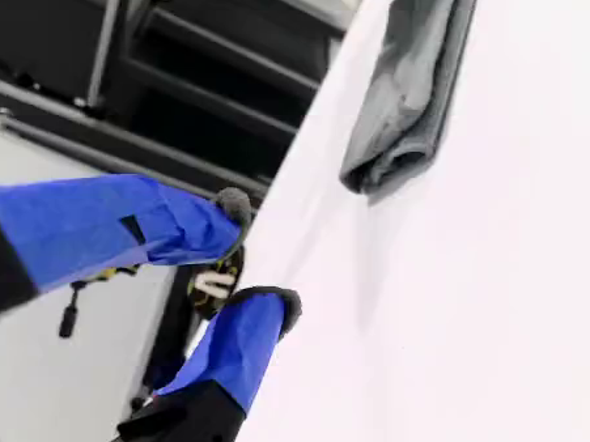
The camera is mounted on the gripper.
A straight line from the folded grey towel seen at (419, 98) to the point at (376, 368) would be 6.3 inches long.
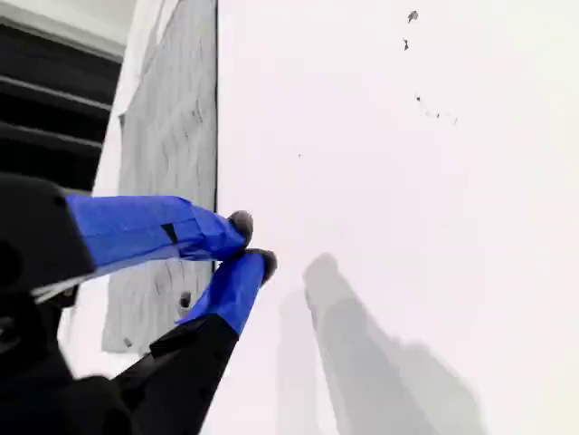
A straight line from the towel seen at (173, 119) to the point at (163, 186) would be 2.3 inches long.
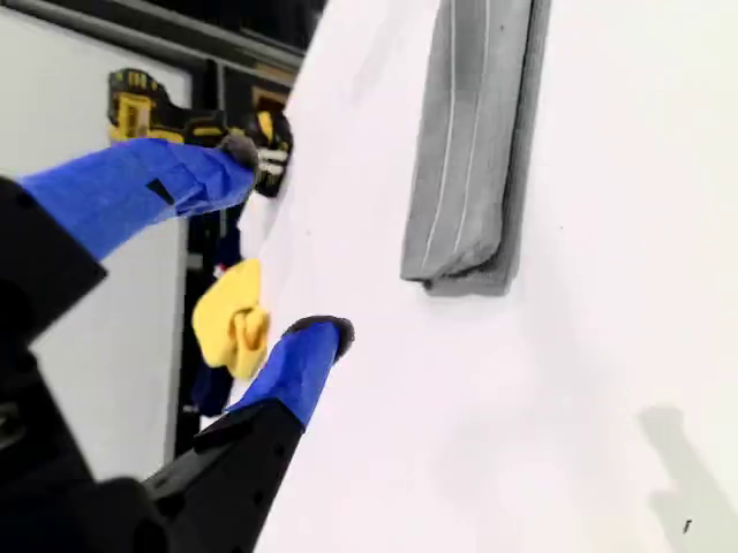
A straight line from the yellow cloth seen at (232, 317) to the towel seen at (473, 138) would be 28.1 inches long.
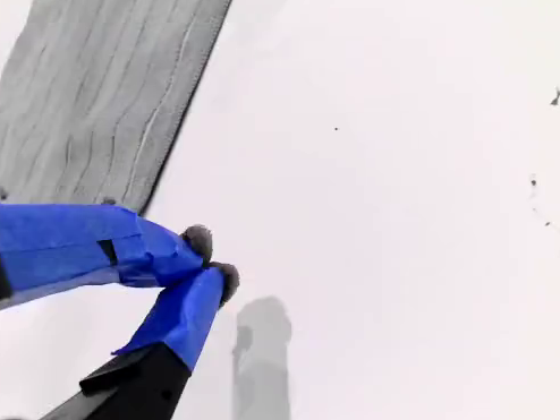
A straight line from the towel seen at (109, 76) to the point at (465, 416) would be 10.3 inches long.
